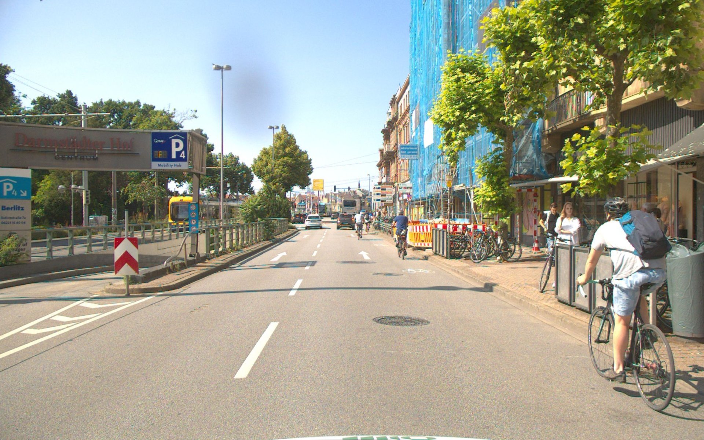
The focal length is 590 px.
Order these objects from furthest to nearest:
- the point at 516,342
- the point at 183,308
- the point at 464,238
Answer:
the point at 464,238
the point at 183,308
the point at 516,342

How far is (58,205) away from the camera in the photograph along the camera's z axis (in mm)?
55176

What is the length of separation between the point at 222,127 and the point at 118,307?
37.4 meters

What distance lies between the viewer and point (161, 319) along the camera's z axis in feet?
30.1

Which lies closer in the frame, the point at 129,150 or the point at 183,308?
the point at 183,308

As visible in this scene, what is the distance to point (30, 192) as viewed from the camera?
16524 mm

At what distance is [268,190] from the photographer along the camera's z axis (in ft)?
217

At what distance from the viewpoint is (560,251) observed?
10250 mm

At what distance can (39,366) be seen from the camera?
6.45m

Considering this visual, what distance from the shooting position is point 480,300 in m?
11.3

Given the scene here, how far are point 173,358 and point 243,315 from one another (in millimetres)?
2913

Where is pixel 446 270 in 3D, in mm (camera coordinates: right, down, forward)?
(2544, 1485, 17010)

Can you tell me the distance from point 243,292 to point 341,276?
3.46 m

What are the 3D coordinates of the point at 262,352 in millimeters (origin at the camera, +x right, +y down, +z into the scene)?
(-1089, 1479, 6740)

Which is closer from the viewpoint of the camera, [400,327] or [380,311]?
[400,327]

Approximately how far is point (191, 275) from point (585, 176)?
31.8 feet

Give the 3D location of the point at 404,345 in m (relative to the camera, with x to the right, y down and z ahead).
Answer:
(0.56, 1.49, 7.13)

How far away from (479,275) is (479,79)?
6279 millimetres

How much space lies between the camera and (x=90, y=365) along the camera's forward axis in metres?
6.40

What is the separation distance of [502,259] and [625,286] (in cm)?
1410

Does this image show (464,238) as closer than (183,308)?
No

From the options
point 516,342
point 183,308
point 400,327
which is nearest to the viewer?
point 516,342

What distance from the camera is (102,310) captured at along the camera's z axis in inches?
407
